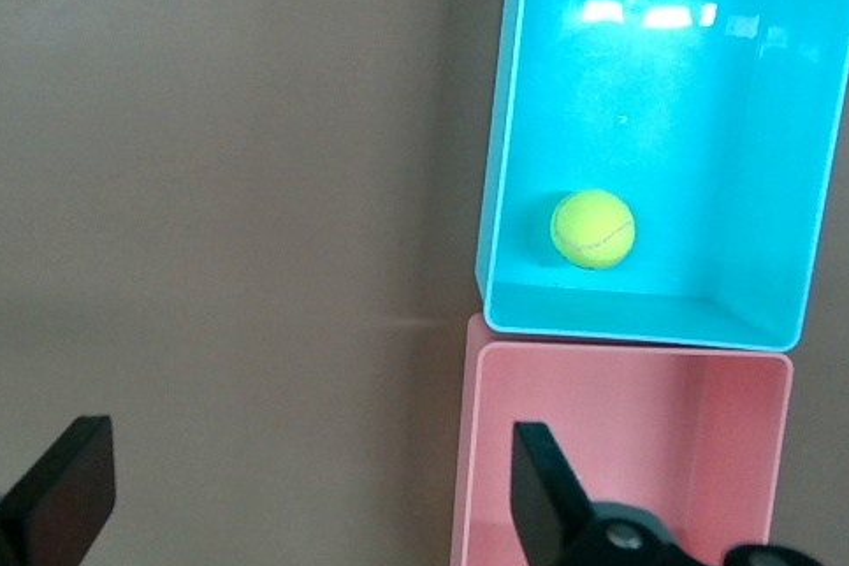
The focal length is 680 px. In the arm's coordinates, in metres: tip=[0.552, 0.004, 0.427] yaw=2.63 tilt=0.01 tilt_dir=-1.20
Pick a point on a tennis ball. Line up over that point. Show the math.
Tennis ball: at (591, 222)
Spot straight below the gripper: (348, 202)
Error right in the image ≈ 0.195 m
Error up in the image ≈ -0.011 m
Image right, in the arm's axes = (cos(yaw), sin(yaw)) = (cos(2.63), sin(2.63)) = (-0.872, 0.490)
Image up, in the arm's axes = (-sin(yaw), cos(yaw)) = (-0.490, -0.872)
Move = error right · image right + error up · image up = 0.195 · (-0.872, 0.490) + (-0.011) · (-0.490, -0.872) = (-0.165, 0.105) m
New position = tip + move = (0.552, 0.004) + (-0.165, 0.105) = (0.387, 0.109) m
Length of the move = √((-0.165)² + 0.105²) = 0.196 m
Lined up before moving (within 0.02 m)? 0.196 ≥ 0.02, so no
